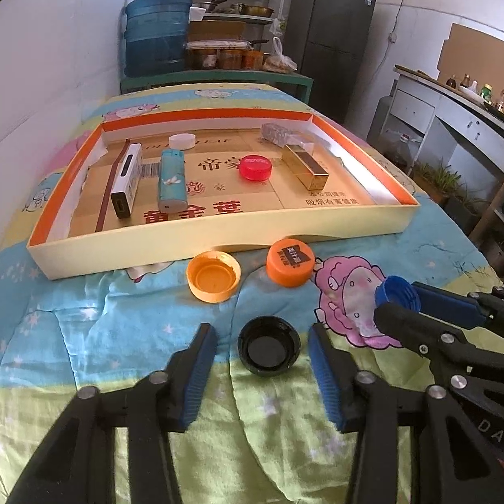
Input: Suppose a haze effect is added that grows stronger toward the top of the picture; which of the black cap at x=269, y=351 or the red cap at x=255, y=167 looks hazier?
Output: The red cap.
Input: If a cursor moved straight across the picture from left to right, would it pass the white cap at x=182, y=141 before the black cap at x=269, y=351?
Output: Yes.
